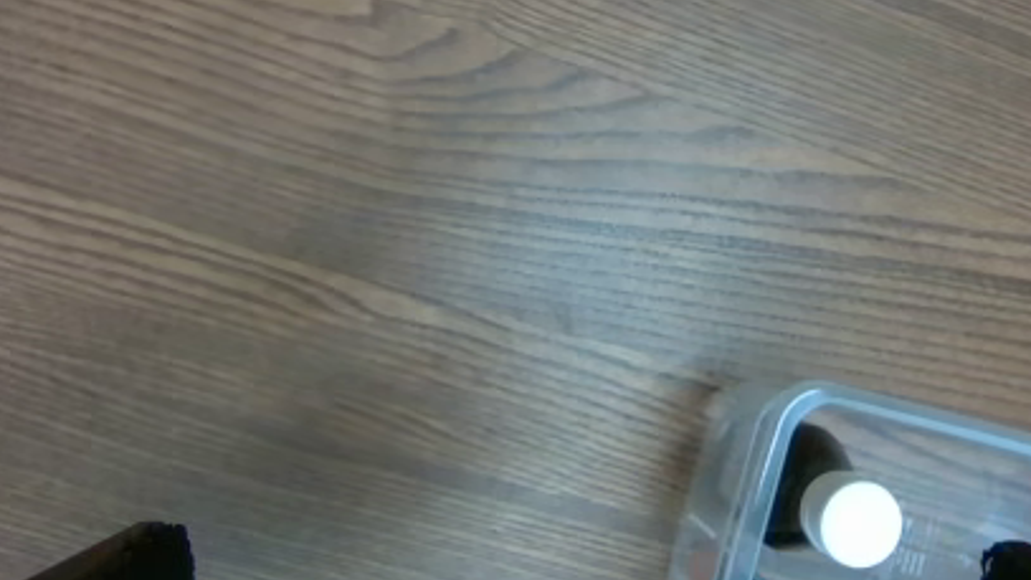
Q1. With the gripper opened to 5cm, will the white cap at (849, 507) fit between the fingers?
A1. yes

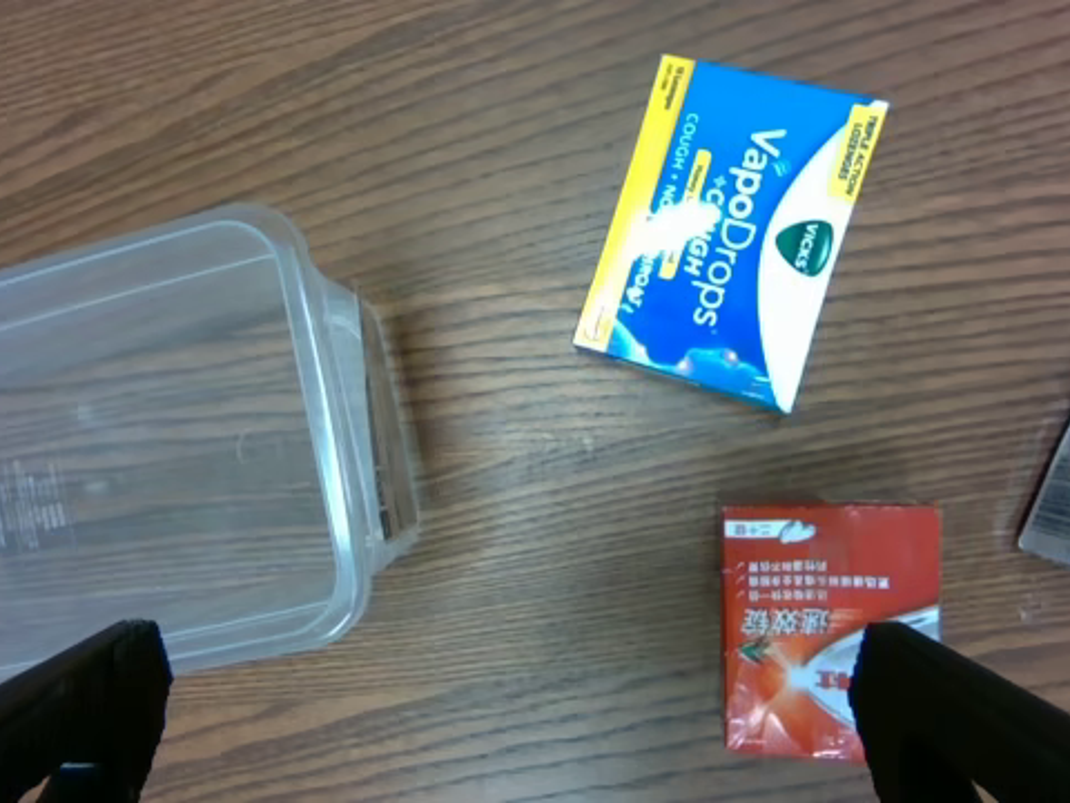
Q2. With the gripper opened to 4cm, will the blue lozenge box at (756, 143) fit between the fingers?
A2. no

